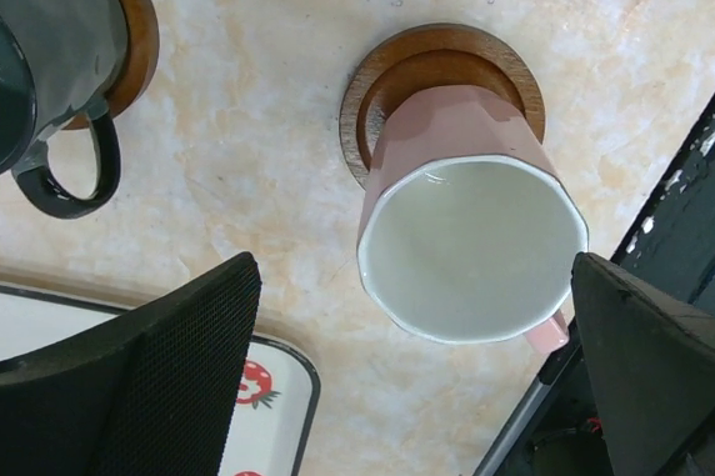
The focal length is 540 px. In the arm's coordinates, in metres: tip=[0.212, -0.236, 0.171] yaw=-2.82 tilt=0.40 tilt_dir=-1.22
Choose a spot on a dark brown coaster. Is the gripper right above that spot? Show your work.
Dark brown coaster: at (438, 54)
Where the gripper would land: (418, 99)
Error right in the image ≈ 0.010 m
Error up in the image ≈ 0.026 m
Image right, in the arm's axes = (cos(yaw), sin(yaw)) = (cos(-2.82), sin(-2.82)) = (-0.949, -0.316)
Image up, in the arm's axes = (-sin(yaw), cos(yaw)) = (0.316, -0.949)
Move = error right × image right + error up × image up = 0.010 × (-0.949, -0.316) + 0.026 × (0.316, -0.949) = (-0.001, -0.028) m
Target = tip + move = (0.212, -0.236) + (-0.001, -0.028) = (0.211, -0.264) m
Length of the move = √((-0.001)² + (-0.028)²) = 0.028 m
Lined up (within 0.02 m)? 0.028 ≥ 0.02, so no
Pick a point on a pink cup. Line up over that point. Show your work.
Pink cup: at (474, 228)
Where the gripper would land: (418, 99)
Error right in the image ≈ 0.025 m
Error up in the image ≈ -0.032 m
Image right, in the arm's axes = (cos(yaw), sin(yaw)) = (cos(-2.82), sin(-2.82)) = (-0.949, -0.316)
Image up, in the arm's axes = (-sin(yaw), cos(yaw)) = (0.316, -0.949)
Move = error right × image right + error up × image up = 0.025 × (-0.949, -0.316) + (-0.032) × (0.316, -0.949) = (-0.034, 0.022) m
Target = tip + move = (0.212, -0.236) + (-0.034, 0.022) = (0.178, -0.214) m
Length of the move = √((-0.034)² + 0.022²) = 0.040 m
Lined up before moving (within 0.02 m)? 0.040 ≥ 0.02, so no
